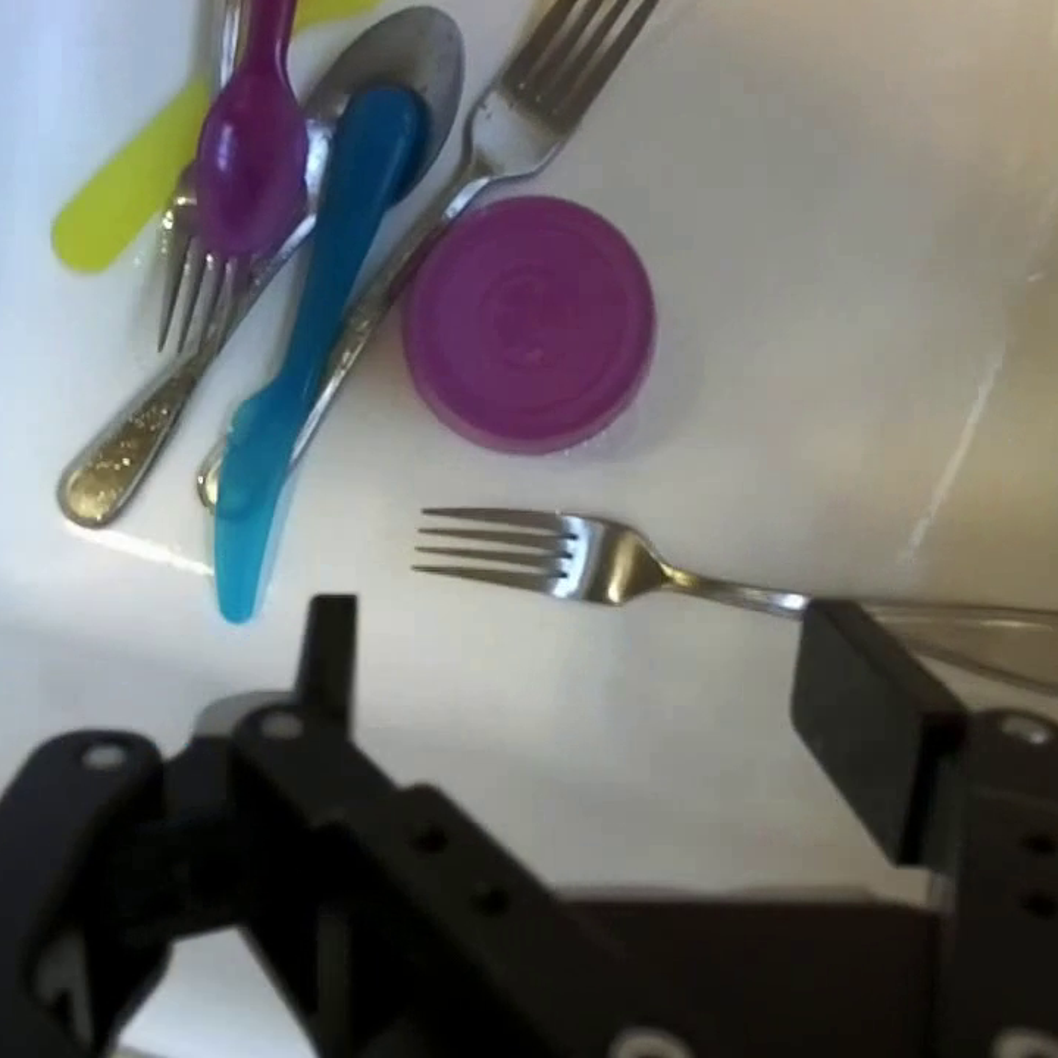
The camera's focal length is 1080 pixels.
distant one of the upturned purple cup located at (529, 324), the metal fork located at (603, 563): metal fork
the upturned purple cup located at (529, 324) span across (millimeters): 60
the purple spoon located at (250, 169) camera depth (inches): 12.6
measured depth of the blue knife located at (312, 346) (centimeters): 33.7
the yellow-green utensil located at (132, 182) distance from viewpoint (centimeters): 33.6
